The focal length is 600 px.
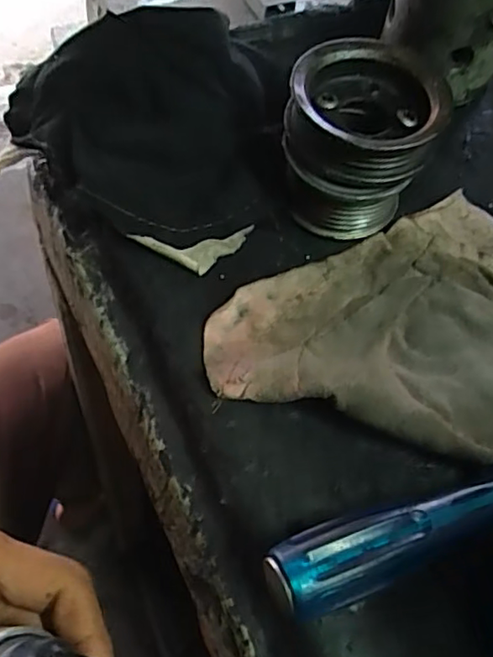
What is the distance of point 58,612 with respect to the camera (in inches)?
8.25

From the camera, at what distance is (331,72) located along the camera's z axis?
297mm

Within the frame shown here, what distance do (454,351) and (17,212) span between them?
132.2 cm

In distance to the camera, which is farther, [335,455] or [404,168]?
[404,168]

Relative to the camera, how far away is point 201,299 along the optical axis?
0.273 meters

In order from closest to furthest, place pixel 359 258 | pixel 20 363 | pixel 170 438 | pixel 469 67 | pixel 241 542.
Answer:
pixel 241 542, pixel 170 438, pixel 359 258, pixel 469 67, pixel 20 363

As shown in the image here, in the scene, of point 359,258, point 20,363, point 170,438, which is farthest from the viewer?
point 20,363

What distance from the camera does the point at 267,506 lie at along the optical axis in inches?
8.91

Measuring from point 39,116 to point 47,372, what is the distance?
0.979ft

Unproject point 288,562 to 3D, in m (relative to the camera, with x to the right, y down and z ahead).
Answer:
(0.014, 0.079, 0.192)

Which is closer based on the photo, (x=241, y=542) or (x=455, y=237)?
(x=241, y=542)

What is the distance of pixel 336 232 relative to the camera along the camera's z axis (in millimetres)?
303

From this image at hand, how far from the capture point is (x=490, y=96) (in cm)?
36.0

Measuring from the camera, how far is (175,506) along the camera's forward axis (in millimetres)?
253

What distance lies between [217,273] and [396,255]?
0.284 ft

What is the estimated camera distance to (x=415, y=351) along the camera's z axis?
0.258 metres

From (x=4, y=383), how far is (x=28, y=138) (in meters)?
0.300

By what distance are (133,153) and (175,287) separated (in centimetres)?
6.7

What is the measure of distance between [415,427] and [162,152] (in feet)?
0.566

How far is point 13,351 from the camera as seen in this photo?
56.1 centimetres

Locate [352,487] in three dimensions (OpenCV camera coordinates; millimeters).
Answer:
(42, 65, 235)

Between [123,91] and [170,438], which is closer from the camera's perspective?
[170,438]

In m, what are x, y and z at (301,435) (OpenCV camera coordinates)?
(0.022, 0.044, 0.241)
